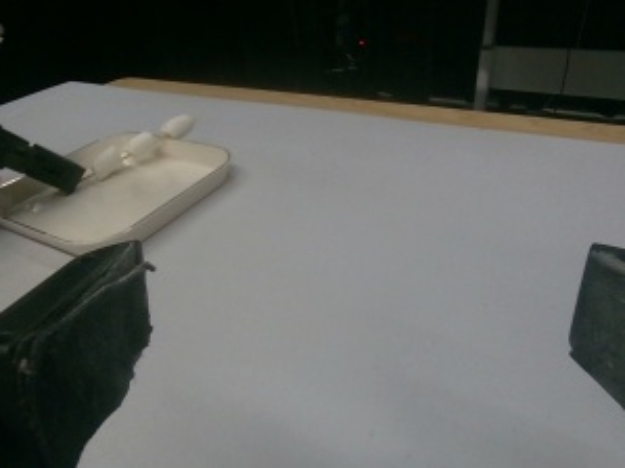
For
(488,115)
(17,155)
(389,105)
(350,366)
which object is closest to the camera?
(350,366)

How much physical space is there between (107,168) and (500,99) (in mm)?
1636

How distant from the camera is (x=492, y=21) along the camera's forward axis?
1541mm

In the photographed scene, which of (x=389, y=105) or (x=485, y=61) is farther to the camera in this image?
(x=485, y=61)

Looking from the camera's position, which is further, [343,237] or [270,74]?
[270,74]

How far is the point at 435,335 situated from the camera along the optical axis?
0.719 ft

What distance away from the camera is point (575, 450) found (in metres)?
0.168

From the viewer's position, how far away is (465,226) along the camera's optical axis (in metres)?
0.290

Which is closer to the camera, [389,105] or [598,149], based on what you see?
[598,149]

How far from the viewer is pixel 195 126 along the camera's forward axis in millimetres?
478

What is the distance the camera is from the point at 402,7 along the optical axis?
1700 mm

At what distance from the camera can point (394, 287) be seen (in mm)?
249

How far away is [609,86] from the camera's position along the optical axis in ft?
4.886

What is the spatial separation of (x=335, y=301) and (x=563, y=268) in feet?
0.420

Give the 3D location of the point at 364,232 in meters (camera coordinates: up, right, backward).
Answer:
(0.001, 0.034, -0.293)

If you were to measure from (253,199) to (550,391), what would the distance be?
0.228 m

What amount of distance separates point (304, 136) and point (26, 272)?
25.6cm

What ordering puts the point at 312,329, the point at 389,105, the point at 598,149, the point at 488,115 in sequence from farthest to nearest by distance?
1. the point at 389,105
2. the point at 488,115
3. the point at 598,149
4. the point at 312,329

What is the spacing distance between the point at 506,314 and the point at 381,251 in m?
0.080

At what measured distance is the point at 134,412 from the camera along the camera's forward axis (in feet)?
0.647

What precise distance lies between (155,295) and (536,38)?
167.9cm

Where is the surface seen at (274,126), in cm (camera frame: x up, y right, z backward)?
(10.9, -3.8, -46.0)

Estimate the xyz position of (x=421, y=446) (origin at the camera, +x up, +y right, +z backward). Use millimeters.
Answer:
(-82, 42, -175)
